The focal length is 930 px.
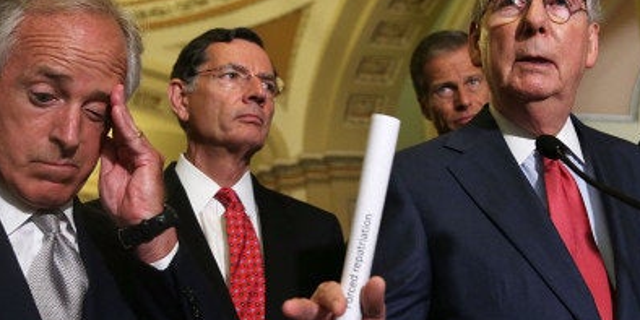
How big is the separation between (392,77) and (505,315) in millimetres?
7659

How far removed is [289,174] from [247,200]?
6.89 m

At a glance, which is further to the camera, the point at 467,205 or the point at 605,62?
the point at 605,62

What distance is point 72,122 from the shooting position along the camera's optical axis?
144 cm

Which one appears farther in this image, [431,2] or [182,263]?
[431,2]

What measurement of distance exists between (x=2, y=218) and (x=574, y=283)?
854 mm

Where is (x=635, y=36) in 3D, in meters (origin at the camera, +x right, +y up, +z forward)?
(2.80, 1.09, 8.14)

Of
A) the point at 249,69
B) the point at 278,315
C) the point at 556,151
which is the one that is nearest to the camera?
the point at 556,151

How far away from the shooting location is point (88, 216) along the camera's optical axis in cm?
159

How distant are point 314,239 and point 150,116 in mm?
8351

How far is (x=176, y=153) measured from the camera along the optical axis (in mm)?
10756

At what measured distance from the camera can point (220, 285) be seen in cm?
191

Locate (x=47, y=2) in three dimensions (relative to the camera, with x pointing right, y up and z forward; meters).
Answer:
(-0.44, 0.26, 1.52)

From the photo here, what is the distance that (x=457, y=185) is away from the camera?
148cm

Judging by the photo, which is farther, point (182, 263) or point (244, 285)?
point (244, 285)

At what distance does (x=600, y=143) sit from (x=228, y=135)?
3.40 feet

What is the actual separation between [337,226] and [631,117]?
7.06 metres

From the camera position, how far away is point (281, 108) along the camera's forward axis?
30.5 ft

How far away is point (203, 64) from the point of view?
8.32 feet

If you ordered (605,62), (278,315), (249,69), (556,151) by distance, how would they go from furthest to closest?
(605,62) → (249,69) → (278,315) → (556,151)

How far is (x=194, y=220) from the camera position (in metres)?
2.08

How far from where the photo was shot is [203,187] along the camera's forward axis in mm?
2259

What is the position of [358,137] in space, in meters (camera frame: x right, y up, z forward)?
(0.38, 0.23, 9.26)
